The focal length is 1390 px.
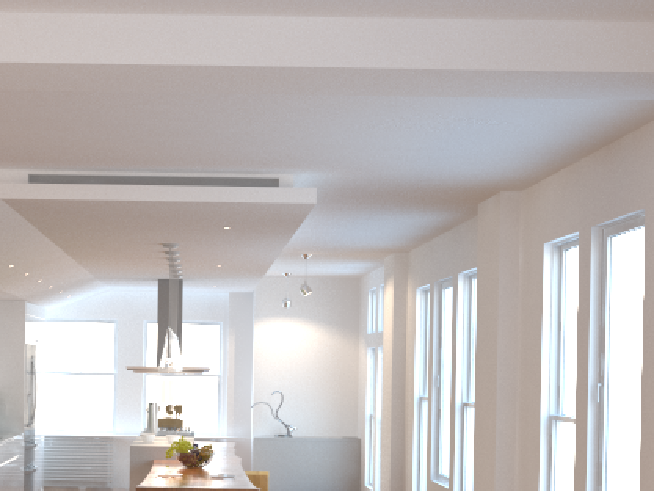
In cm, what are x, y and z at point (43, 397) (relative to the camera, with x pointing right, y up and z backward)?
(-348, -186, -1679)

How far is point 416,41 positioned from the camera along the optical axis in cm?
492

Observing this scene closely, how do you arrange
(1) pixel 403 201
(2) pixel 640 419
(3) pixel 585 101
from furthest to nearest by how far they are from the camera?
(1) pixel 403 201
(2) pixel 640 419
(3) pixel 585 101

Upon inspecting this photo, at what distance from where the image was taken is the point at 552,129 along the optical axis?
6607mm

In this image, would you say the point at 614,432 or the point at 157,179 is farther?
the point at 157,179

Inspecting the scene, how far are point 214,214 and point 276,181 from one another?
608mm

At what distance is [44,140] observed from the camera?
6.94m

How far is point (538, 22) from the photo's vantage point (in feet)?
16.3

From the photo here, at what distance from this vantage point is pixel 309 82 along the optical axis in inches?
202

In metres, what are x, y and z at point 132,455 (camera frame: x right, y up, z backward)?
(-1.81, -1.95, -12.76)

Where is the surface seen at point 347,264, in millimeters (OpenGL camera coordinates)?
(212, -209, -15138)

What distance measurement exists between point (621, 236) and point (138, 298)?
11395mm

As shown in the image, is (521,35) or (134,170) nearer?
(521,35)

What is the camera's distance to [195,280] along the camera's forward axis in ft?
49.9

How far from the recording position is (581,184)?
751 cm

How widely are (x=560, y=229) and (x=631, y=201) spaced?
1.25 m

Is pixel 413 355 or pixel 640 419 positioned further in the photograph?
pixel 413 355

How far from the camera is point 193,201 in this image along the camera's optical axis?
26.1 ft

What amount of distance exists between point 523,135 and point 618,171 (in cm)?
50

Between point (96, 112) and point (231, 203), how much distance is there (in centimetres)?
193

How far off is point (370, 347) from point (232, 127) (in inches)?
390

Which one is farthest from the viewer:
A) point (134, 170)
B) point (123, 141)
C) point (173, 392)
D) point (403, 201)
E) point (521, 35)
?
point (173, 392)

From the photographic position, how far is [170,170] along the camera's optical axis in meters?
7.99
